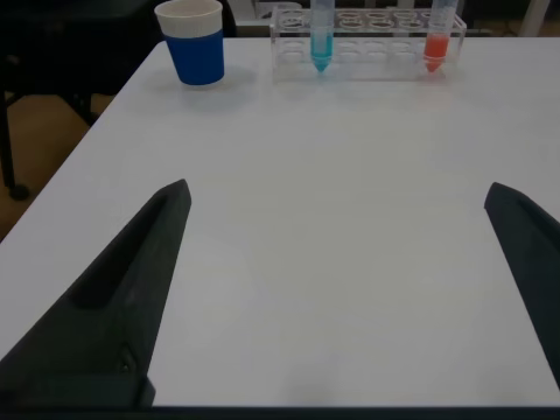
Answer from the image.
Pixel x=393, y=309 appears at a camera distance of 9.8 inches.
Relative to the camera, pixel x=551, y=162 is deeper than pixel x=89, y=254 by 1.9 inches.
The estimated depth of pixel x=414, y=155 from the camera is 14.5 inches.
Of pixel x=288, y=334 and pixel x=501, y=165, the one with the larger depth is pixel x=501, y=165.
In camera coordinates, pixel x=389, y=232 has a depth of 11.7 inches.
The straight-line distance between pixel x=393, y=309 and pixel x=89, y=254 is 9.1 inches.
